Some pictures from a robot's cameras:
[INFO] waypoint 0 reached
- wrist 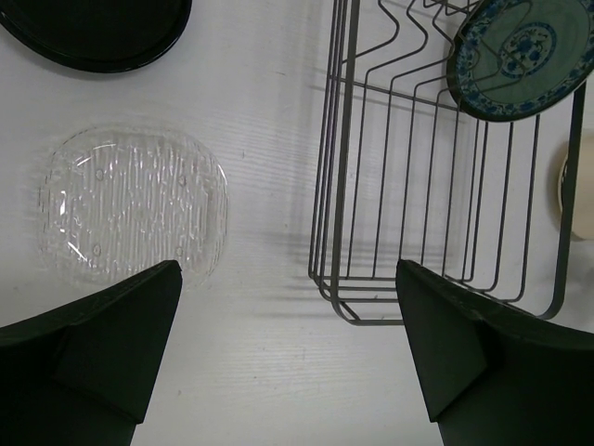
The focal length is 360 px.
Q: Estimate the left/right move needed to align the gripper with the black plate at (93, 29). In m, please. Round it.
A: 0.15 to the left
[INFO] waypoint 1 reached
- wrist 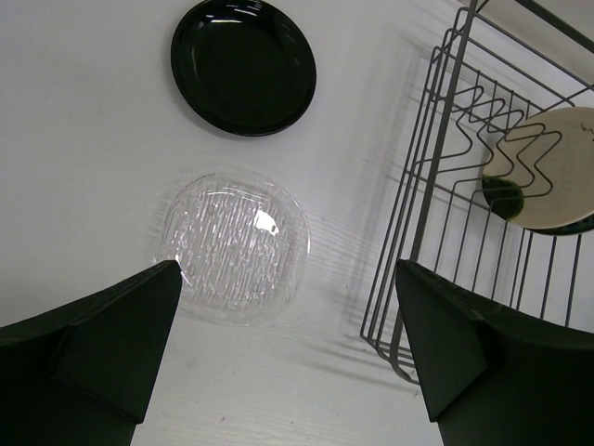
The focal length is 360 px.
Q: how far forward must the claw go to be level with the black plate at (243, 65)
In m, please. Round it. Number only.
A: 0.29
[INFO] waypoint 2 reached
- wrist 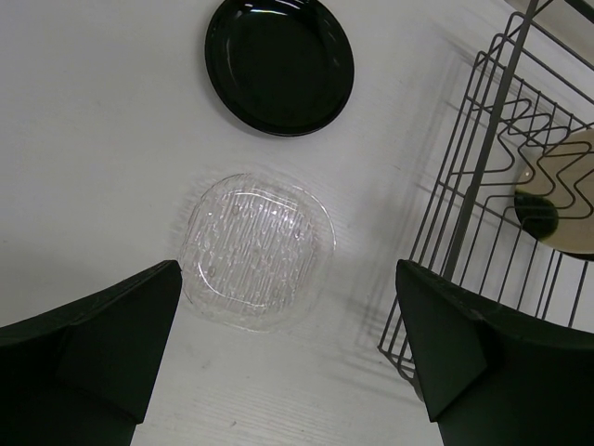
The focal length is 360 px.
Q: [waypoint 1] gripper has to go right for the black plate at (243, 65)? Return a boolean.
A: False
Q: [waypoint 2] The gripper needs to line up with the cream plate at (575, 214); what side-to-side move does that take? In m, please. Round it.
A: 0.31 to the right
